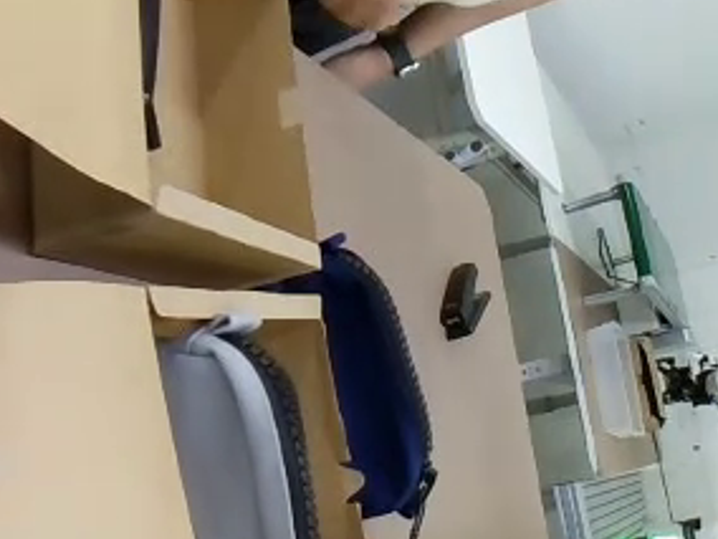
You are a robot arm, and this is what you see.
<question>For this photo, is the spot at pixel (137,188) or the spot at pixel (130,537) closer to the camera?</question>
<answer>Should be the spot at pixel (130,537).</answer>
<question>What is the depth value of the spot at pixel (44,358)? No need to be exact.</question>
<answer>The spot at pixel (44,358) sits about 0.36 m away.</answer>
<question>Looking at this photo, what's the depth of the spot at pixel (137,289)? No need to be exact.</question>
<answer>I'd estimate 0.43 m.</answer>
